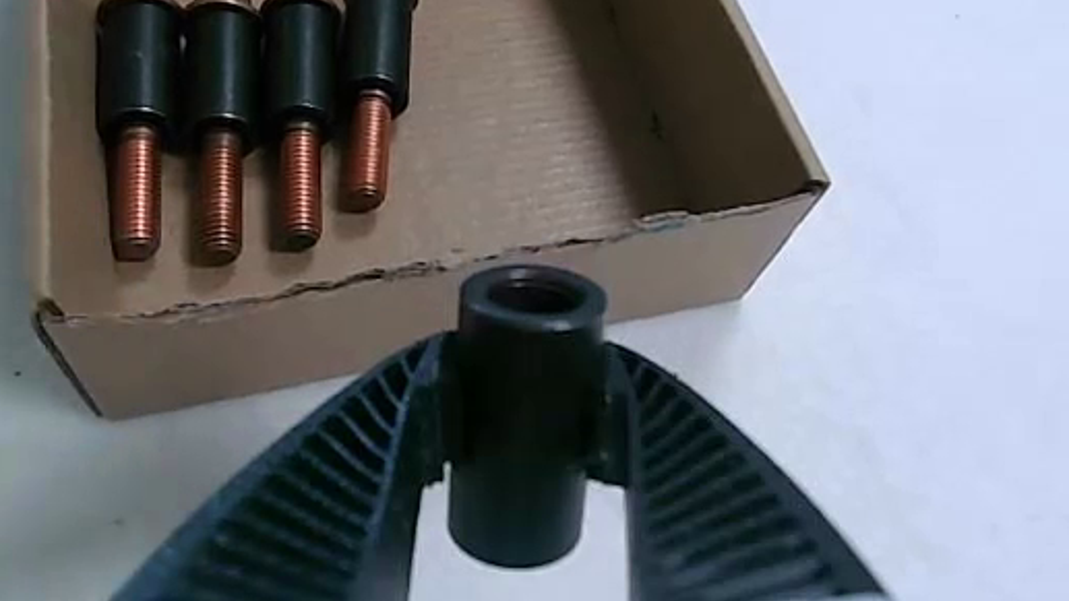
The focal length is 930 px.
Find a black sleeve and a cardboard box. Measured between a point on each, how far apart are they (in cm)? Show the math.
Black sleeve: at (526, 409), depth ≈ 12.3 cm
Cardboard box: at (697, 112), depth ≈ 23.6 cm
Offset in the image plane ≈ 6.5 cm
Depth offset = 23.6 - 12.3 = 11.3 cm
Distance = √(offset in the image plane² + depth offset²) = √(6.5² + 11.3²) = 13.0 cm
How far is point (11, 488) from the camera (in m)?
0.182
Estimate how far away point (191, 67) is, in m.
0.225
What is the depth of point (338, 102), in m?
0.236
